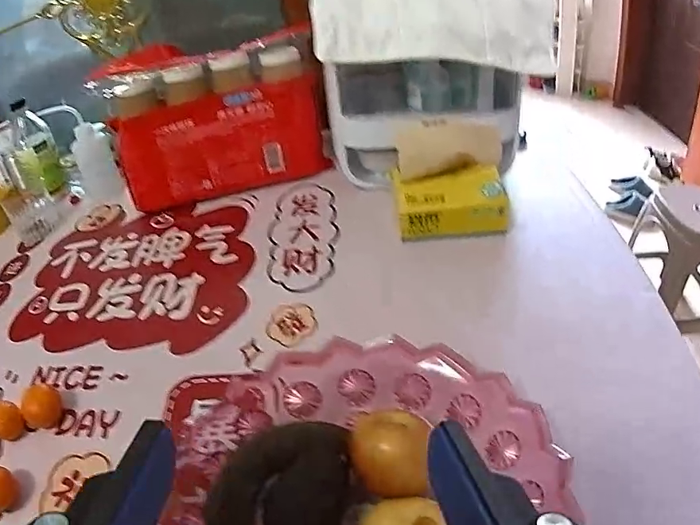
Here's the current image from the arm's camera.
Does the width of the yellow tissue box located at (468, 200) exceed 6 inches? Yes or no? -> No
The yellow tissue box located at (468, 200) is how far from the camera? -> 20.6 inches
